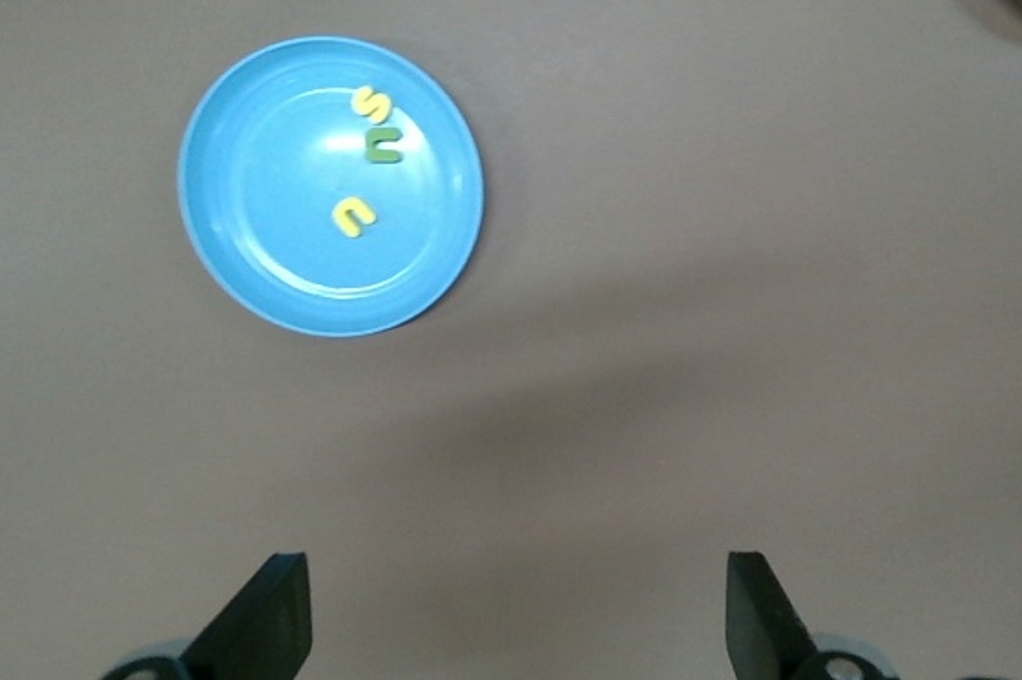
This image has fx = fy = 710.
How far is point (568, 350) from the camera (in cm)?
52.1
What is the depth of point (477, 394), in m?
0.523
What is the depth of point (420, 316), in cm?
51.0
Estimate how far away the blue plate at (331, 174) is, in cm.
46.9
